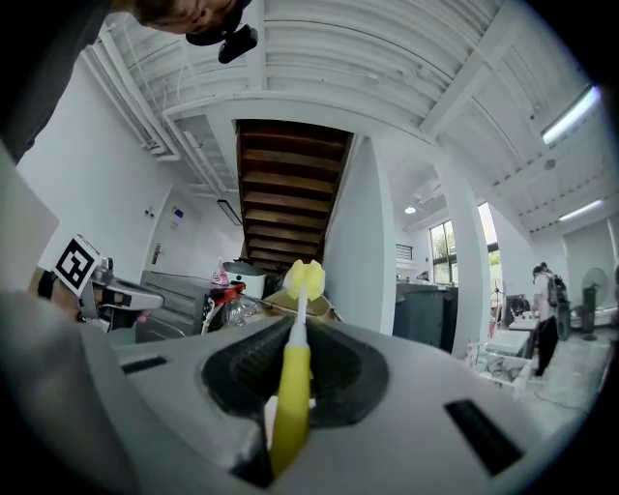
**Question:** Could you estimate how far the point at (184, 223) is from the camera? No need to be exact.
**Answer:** 227 centimetres

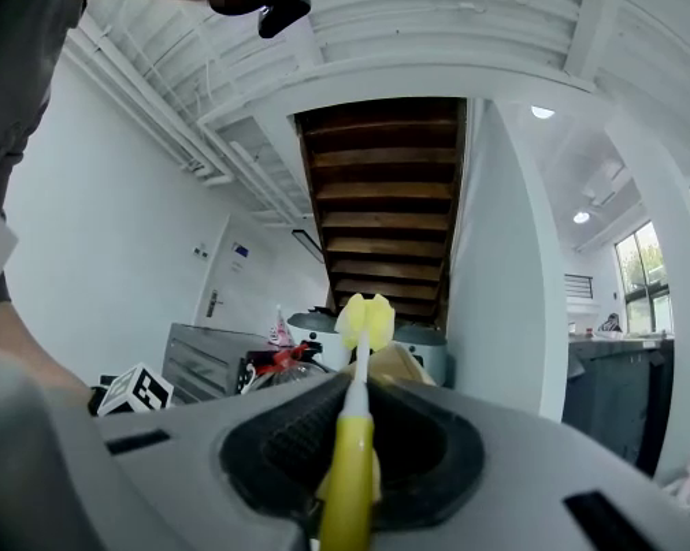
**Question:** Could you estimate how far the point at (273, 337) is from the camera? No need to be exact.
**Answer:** 103 centimetres

